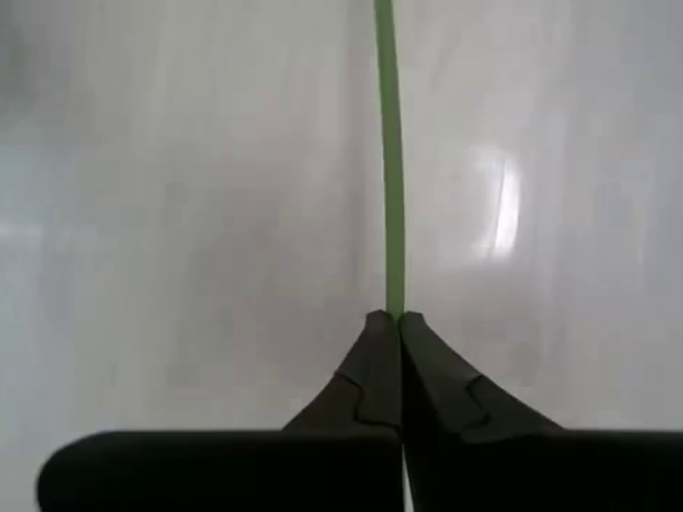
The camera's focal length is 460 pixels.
From the lens, the surface at column 97, row 238 is about 0.129 meters away.
Judging by eye, the surface at column 389, row 165 is 0.127 meters from the camera.
From the surface at column 552, row 383 to the surface at column 154, row 231 it is 0.121 meters.
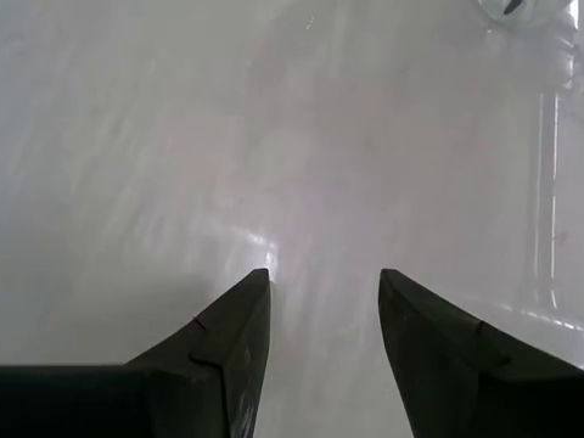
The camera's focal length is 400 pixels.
From the lens, the surface at column 198, row 37 is about 0.150 meters away.
Judging by eye, the surface at column 327, row 262 is 0.155 meters from the camera.
From the surface at column 427, row 184 to the surface at column 280, row 72 it is 0.082 meters.
